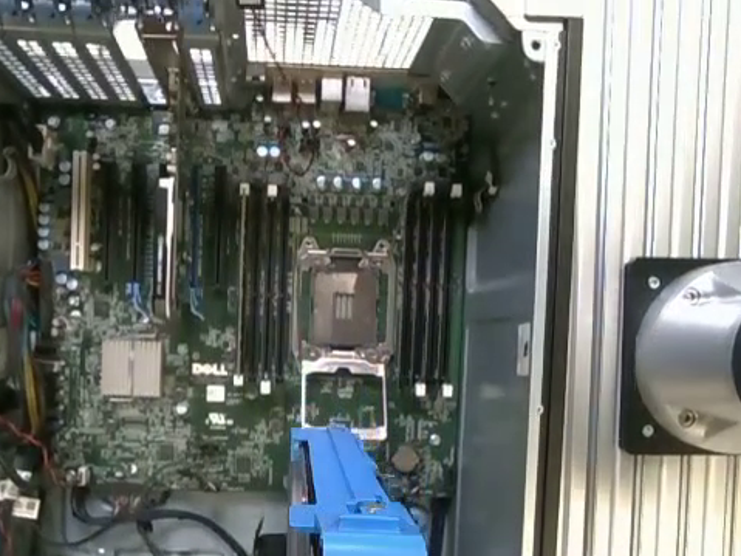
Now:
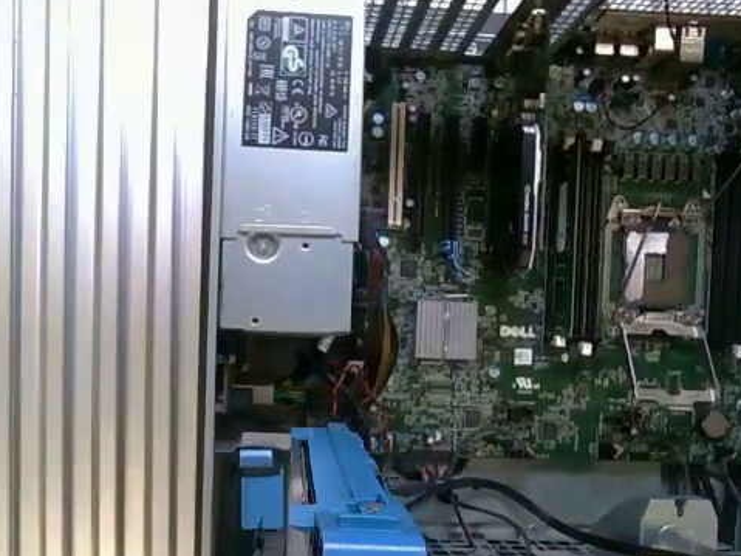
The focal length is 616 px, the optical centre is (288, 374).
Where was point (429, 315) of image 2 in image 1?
[115, 354]
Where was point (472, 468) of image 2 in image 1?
[175, 499]
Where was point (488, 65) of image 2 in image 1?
[174, 112]
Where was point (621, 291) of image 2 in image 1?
[310, 330]
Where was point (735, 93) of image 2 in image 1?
[422, 137]
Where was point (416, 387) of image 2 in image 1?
[111, 423]
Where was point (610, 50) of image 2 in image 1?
[287, 97]
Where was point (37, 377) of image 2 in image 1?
out of view
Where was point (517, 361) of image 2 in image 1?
[210, 398]
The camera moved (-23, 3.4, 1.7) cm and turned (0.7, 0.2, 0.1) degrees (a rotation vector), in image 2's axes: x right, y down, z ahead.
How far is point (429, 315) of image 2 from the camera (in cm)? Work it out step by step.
Match in image 1: (115, 354)
Lens distortion: small
Without the rotation = (115, 354) rotated by (-0.7, -0.2, -0.1) degrees = (113, 362)
Parallax in x = 113 − 429 = -316 px
Pixels from centre = 113 − 288 = -175 px
Depth = (focal length × move right − pixels from centre × move ahead) / parallax = (616 × (-23) − (-175) × 1.7) / (-316) = (-14168 − (-297.5)) / (-316) = -13870.5 / (-316) = 43.9 cm
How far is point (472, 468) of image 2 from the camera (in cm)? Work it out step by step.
Match in image 1: (175, 499)
Lens distortion: small
Without the rotation = (175, 499) rotated by (-0.7, -0.2, -0.1) degrees = (173, 507)
Parallax in x = 173 − 472 = -299 px
Pixels from centre = 173 − 288 = -115 px
Depth = (focal length × move right − pixels from centre × move ahead) / parallax = (616 × (-23) − (-115) × 1.7) / (-299) = (-14168 − (-195.5)) / (-299) = -13972.5 / (-299) = 46.7 cm
